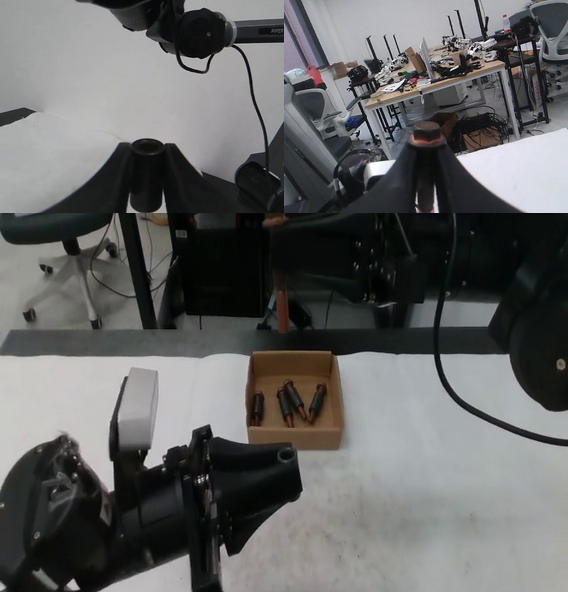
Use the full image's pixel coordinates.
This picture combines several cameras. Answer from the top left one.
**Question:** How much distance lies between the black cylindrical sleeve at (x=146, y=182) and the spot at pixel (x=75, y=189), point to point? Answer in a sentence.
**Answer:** The segment joining the black cylindrical sleeve at (x=146, y=182) and the spot at pixel (x=75, y=189) has a length of 0.40 metres.

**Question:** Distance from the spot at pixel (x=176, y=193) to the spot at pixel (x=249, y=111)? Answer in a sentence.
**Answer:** The straight-line distance between the spot at pixel (x=249, y=111) and the spot at pixel (x=176, y=193) is 0.66 metres.

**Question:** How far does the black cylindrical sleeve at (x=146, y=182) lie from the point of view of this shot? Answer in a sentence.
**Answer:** The estimated depth of the black cylindrical sleeve at (x=146, y=182) from the camera is 0.11 metres.

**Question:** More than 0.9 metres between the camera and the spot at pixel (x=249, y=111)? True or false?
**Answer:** False.

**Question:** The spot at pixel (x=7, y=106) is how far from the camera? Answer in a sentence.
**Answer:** The spot at pixel (x=7, y=106) is at a depth of 0.82 metres.

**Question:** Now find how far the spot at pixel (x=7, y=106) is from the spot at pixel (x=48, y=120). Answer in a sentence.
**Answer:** The spot at pixel (x=48, y=120) and the spot at pixel (x=7, y=106) are 0.19 metres apart.

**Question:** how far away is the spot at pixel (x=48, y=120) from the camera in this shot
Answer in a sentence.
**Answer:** From where the picture was taken, the spot at pixel (x=48, y=120) is about 0.76 metres away.

